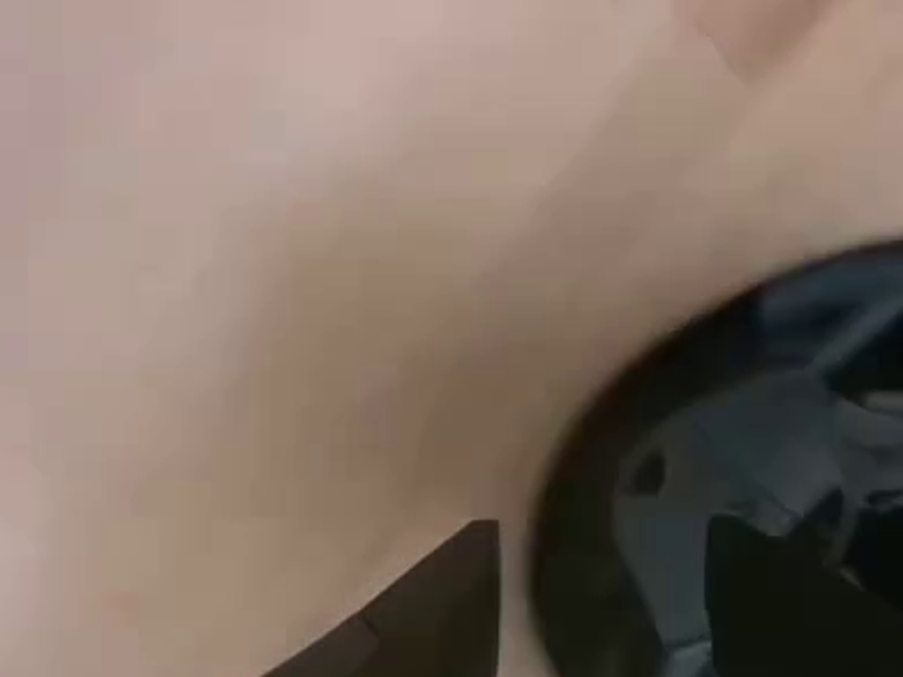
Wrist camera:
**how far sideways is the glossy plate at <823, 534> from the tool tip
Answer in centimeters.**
3.2 centimeters right

